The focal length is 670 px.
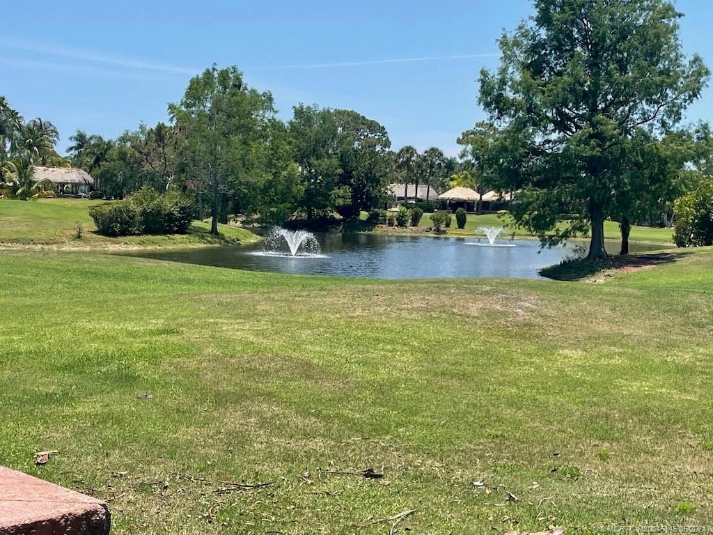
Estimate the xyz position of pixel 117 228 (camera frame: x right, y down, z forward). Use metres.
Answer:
(-16.50, -2.71, 46.28)

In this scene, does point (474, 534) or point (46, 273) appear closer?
point (474, 534)

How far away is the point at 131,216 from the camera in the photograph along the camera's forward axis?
4766 centimetres

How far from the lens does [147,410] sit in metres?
7.33

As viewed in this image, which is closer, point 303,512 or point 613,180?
point 303,512

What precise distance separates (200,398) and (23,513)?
465cm

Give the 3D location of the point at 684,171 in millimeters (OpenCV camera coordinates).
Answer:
(16873, -4931, 34562)

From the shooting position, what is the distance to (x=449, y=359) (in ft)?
34.3

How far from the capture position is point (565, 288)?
17969 millimetres

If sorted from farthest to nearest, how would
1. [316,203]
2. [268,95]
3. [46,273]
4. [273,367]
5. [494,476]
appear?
[316,203] > [268,95] > [46,273] > [273,367] > [494,476]

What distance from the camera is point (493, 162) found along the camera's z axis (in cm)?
3603

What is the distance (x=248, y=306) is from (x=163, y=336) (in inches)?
137

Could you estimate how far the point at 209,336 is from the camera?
1122 cm

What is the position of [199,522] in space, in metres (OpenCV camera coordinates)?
(-1.12, 1.83, 4.80)

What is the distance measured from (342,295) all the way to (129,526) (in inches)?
464

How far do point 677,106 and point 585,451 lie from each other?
107 feet

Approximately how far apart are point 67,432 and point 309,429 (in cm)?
237

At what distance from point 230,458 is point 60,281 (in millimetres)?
15702

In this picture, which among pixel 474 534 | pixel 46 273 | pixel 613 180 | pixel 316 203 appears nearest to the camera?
pixel 474 534

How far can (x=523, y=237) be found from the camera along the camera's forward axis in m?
71.9

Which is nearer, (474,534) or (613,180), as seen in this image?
(474,534)

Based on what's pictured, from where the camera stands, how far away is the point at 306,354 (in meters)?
10.2

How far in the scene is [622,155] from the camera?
33.0 metres
